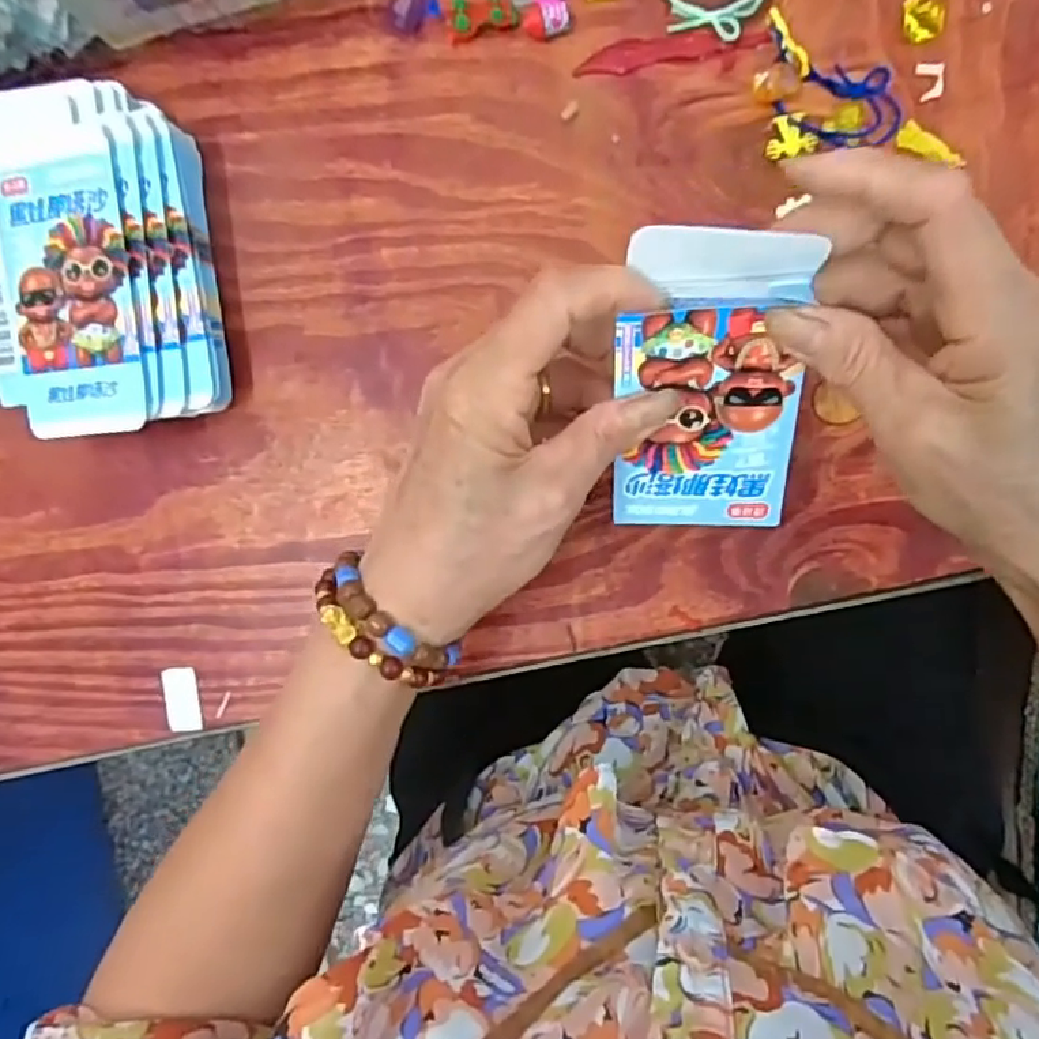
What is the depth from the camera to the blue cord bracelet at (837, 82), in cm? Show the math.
Opposite edges: (770, 18), (896, 135)
True size across the view ≈ 7.9 cm
Size in the image = √((896 − 770)² + (135 − 18)²) = 172 px
Focal length ≈ 810 px
Distance from the camera = focal length × true size ÷ size in the image = 810 × 7.9 ÷ 172 = 37.2 cm
